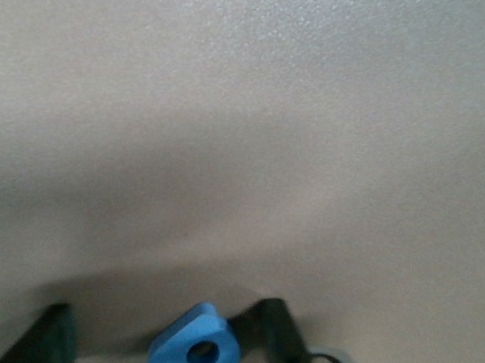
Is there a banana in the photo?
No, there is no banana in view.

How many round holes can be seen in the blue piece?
One hole

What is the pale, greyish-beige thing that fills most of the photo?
It is a plain, finely speckled surface with soft shadows on it.

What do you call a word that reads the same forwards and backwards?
A palindrome

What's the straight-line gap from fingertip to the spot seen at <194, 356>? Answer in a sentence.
Distance from the claw tips to the spot seen at <194, 356> is estimated at 0.021 m.

